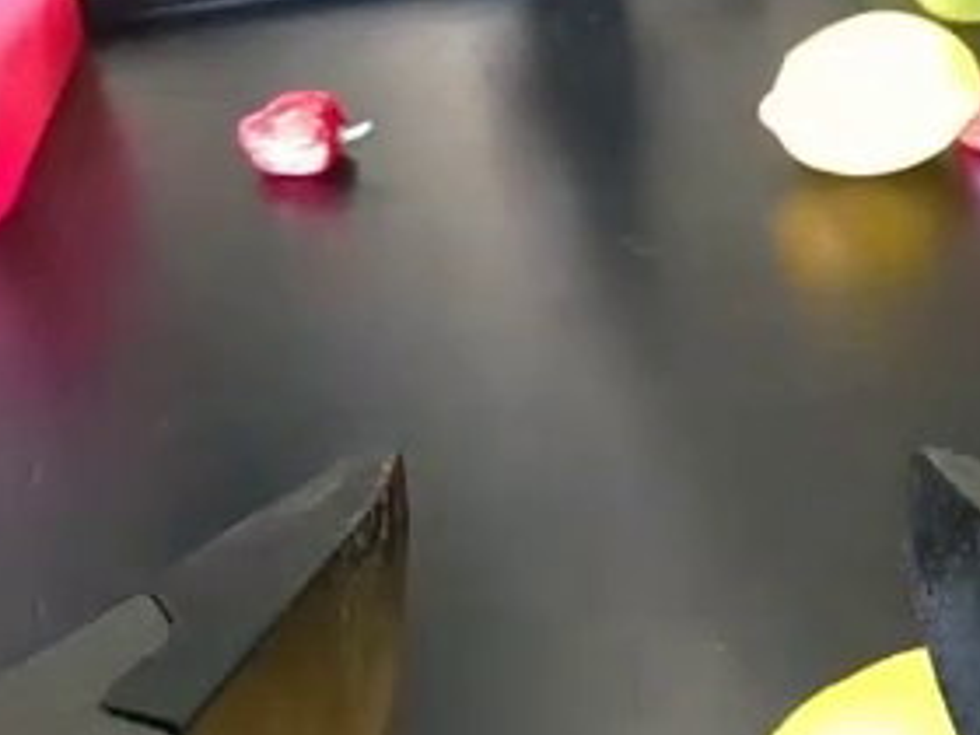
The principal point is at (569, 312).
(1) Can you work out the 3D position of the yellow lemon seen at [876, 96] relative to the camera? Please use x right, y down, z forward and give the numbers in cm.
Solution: (9.9, -6.8, 36.2)
